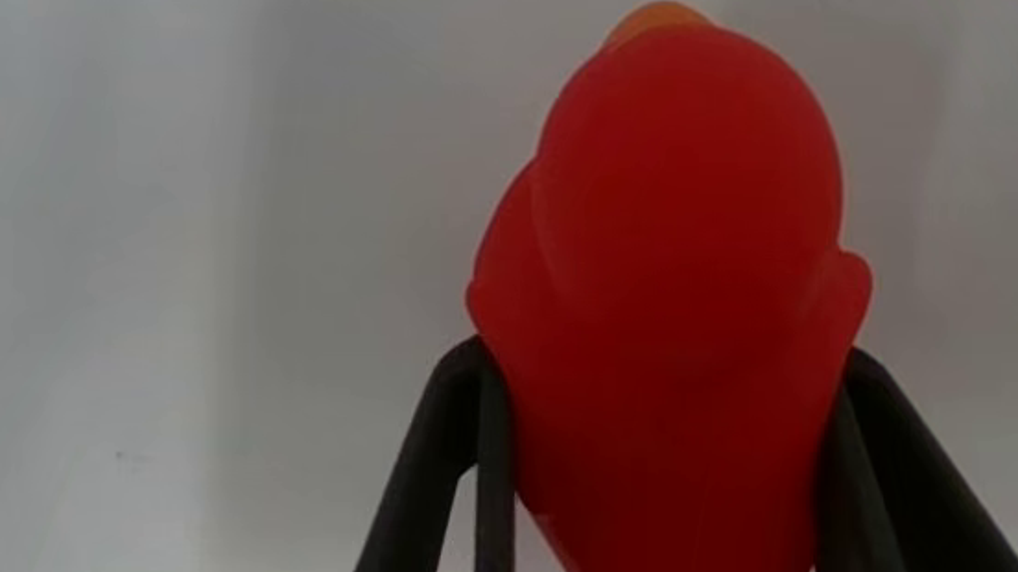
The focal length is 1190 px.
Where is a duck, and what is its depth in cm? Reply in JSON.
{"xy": [679, 318], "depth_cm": 9.5}
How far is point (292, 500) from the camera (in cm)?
14.1
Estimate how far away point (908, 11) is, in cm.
13.8
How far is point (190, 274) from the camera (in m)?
0.140
